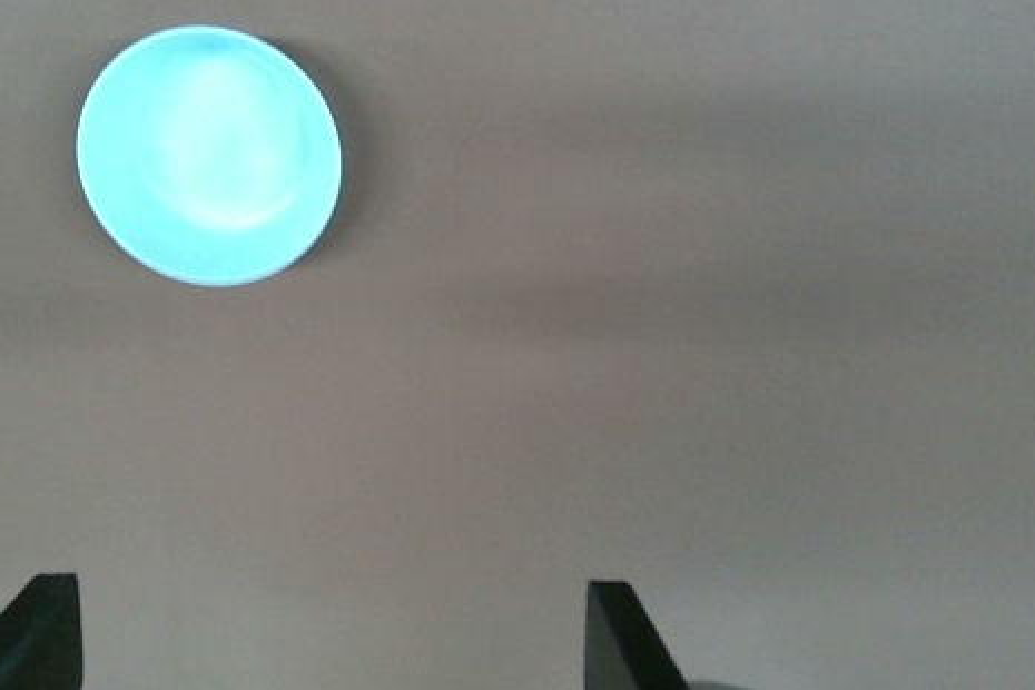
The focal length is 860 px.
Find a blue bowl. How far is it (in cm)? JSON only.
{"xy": [205, 143], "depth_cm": 43.0}
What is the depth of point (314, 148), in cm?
41.8
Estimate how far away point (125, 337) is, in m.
0.471
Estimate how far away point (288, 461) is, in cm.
50.2
